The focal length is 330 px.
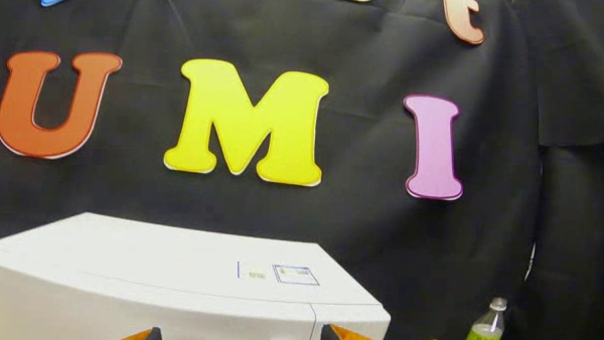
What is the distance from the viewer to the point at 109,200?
0.568 m

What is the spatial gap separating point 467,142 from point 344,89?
14.14 inches

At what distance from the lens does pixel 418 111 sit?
2.428ft

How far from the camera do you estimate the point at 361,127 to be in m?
0.718

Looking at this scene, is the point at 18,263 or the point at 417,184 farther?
the point at 417,184

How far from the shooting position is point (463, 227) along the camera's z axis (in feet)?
2.402

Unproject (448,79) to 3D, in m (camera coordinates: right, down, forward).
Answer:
(0.398, -0.275, 0.773)

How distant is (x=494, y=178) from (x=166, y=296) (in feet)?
2.777

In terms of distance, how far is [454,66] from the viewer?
78.5 cm

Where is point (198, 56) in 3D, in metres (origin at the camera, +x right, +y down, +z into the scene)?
(-0.217, -0.289, 0.646)

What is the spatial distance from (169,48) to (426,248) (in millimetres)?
782

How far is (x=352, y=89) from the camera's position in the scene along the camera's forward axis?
0.726 m

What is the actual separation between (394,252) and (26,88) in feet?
3.115

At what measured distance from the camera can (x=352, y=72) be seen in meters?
0.730

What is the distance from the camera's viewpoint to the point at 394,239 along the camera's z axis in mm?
691

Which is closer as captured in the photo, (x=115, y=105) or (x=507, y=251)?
(x=115, y=105)

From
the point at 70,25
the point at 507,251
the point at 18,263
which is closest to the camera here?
the point at 18,263
